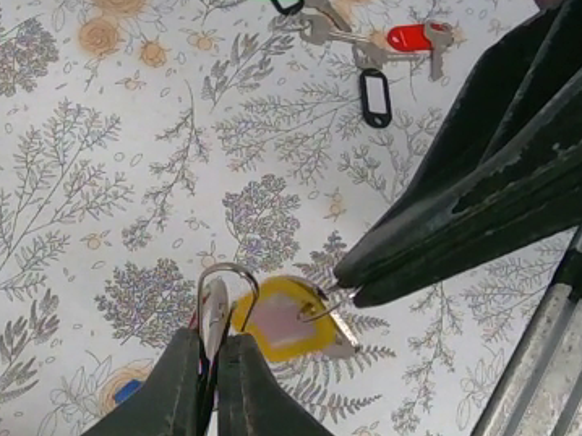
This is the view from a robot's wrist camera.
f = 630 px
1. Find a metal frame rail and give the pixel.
(543, 355)
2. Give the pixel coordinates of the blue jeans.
I can't tell, because I don't see any blue jeans.
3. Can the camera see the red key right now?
yep
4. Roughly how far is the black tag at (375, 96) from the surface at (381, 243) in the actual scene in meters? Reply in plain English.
roughly 0.358 metres
